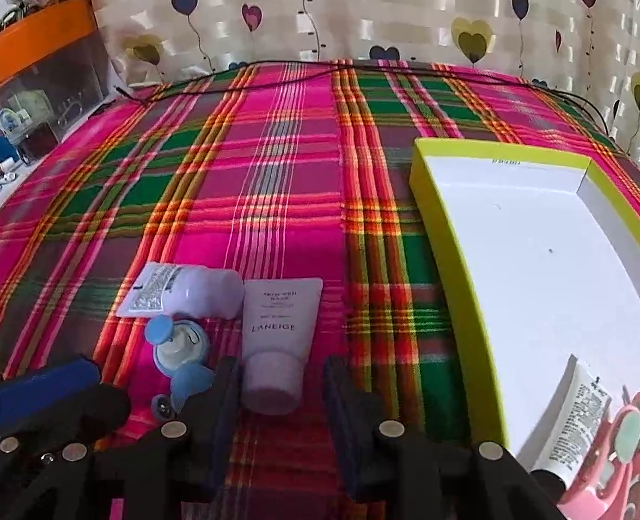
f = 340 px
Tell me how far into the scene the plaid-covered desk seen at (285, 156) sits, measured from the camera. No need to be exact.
24 centimeters.
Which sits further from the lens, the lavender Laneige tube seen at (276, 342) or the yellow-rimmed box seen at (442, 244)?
The yellow-rimmed box.
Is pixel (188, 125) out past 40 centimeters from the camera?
Nope.
